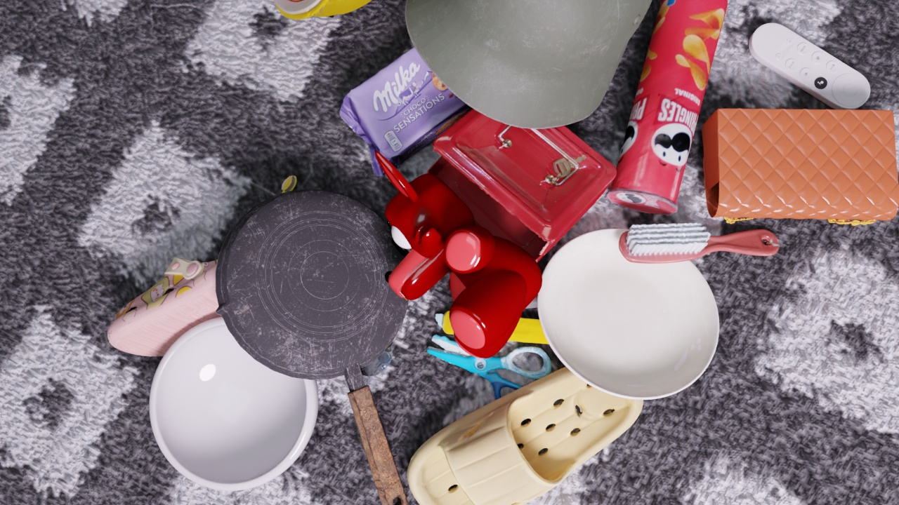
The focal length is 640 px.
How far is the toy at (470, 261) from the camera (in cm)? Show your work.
Opposite edges: (375, 154), (536, 293)
True size across the line of sight ~ 20.7 cm
Size in pixels = sqrt((536 - 375)**2 + (293 - 154)**2) = 213 px
Depth = focal length * true size / size in pixels = 640 * 20.7 / 213 = 62.2 cm
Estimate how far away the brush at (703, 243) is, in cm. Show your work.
Opposite edges: (618, 245), (777, 238)
True size across the line of sight ~ 16.3 cm
Size in pixels = sqrt((777 - 618)**2 + (245 - 238)**2) = 159 px
Depth = focal length * true size / size in pixels = 640 * 16.3 / 159 = 65.6 cm
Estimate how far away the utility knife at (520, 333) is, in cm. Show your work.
Opposite edges: (436, 322), (543, 332)
True size across the line of sight ~ 11.5 cm
Size in pixels = sqrt((543 - 436)**2 + (332 - 322)**2) = 107 px
Depth = focal length * true size / size in pixels = 640 * 11.5 / 107 = 68.8 cm
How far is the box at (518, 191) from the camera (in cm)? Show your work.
Opposite edges: (454, 123), (577, 222)
True size across the line of sight ~ 16.6 cm
Size in pixels = sqrt((577 - 454)**2 + (222 - 123)**2) = 158 px
Depth = focal length * true size / size in pixels = 640 * 16.6 / 158 = 67.2 cm
